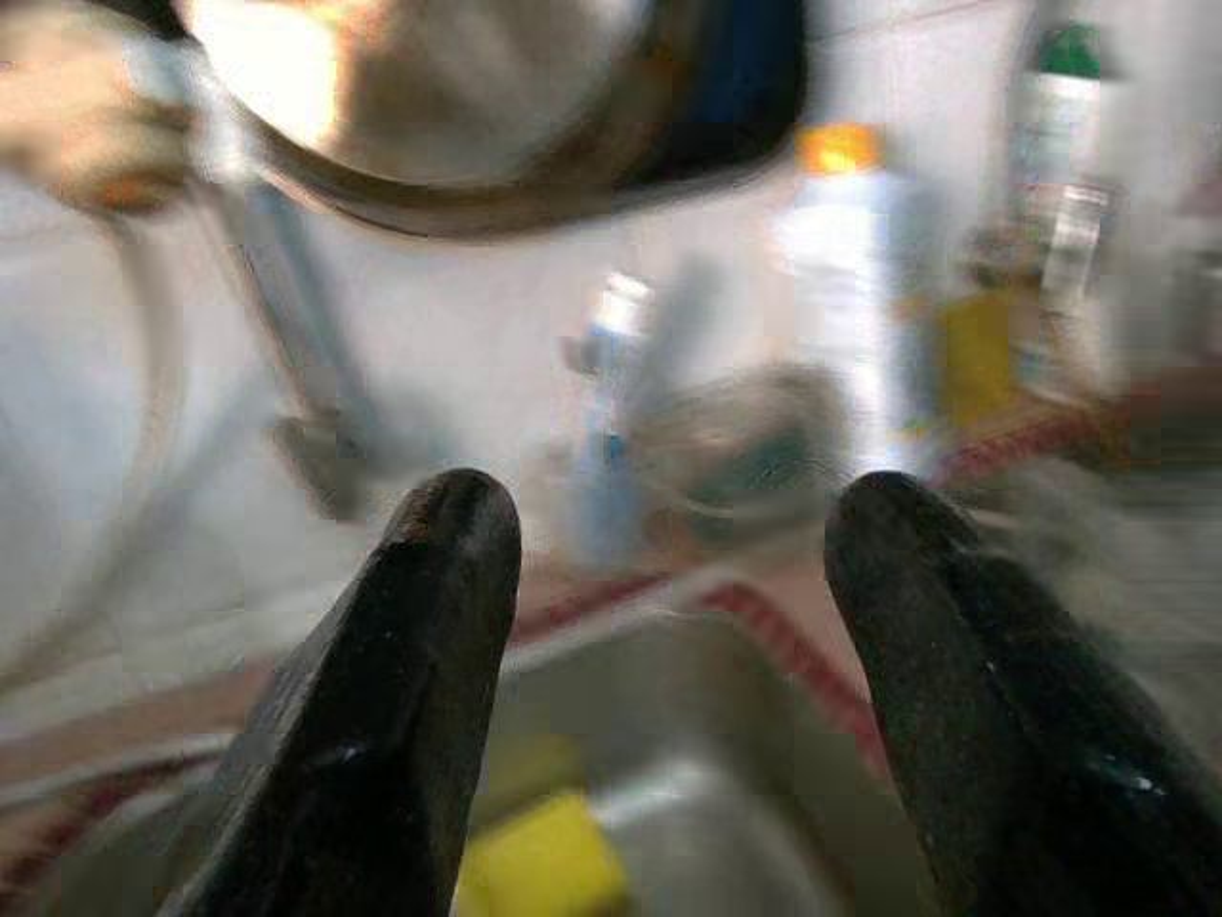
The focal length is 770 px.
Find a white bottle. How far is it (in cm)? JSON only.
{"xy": [854, 230], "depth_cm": 41.9}
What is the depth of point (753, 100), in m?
0.431
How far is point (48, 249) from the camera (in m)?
0.393
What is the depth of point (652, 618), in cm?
45.0
